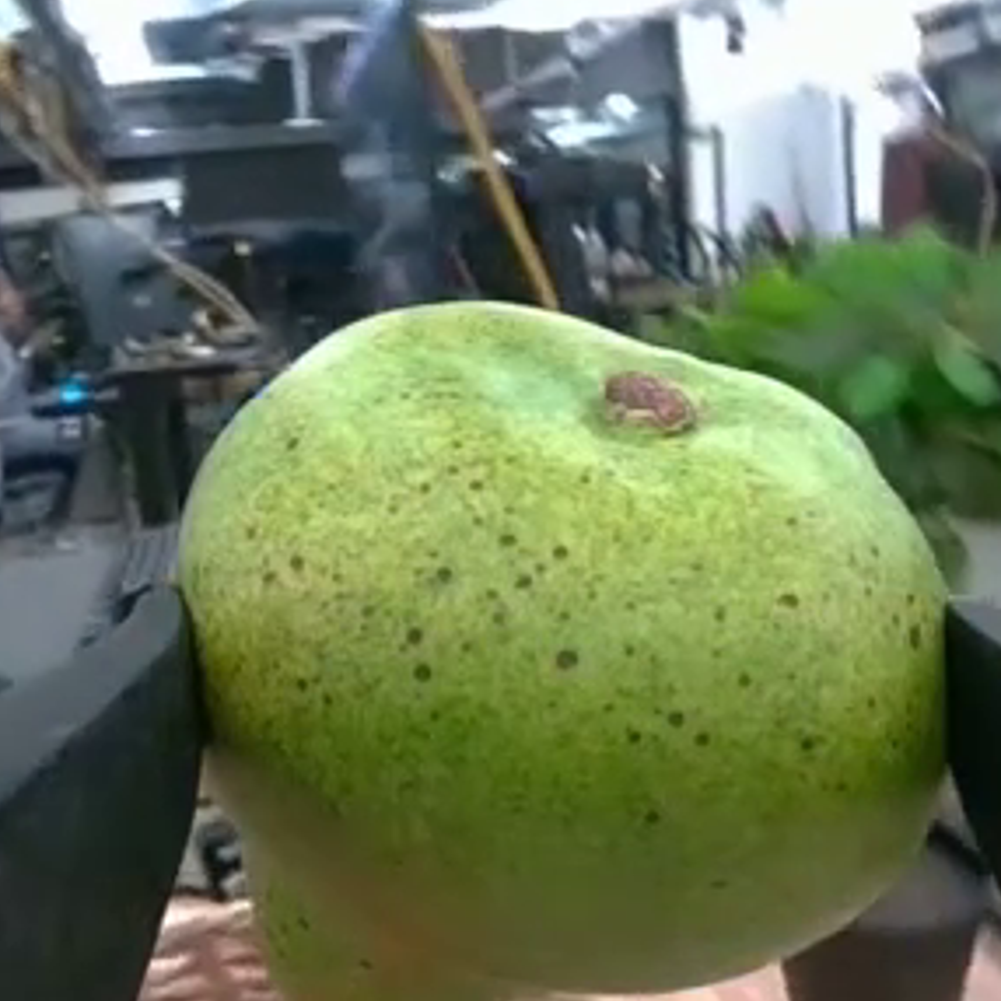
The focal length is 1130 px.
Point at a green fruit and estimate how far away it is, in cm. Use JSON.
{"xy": [568, 593], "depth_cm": 8.9}
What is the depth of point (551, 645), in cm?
8.8
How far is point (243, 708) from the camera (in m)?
0.096
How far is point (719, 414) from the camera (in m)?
0.104
